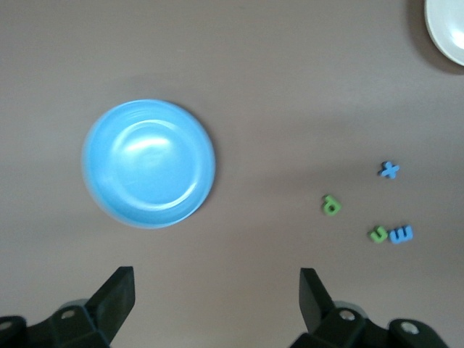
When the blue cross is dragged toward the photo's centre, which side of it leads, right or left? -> left
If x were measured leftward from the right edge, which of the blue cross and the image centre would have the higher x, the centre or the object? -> the centre
